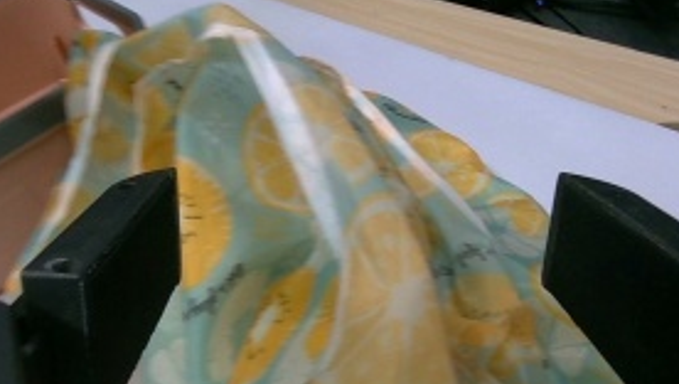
Query: what is distance of point [613, 104] to the camera
No need to be exact.
Result: 35 cm
Query: From this vantage point, how far off is point [212, 306]? No need to be exact.
Result: 17 cm
Query: Depth ordering question: point [124, 50] in front of point [138, 269] relative to the camera? (yes/no)
Result: no
Query: i need the depth for point [655, 316]
No need to be exact.
Result: 7 cm
Query: Quick one: depth of point [279, 237]? No need to be exact.
Result: 17 cm
Query: camera to point [183, 6] distance pls
No need to be exact.
Result: 48 cm
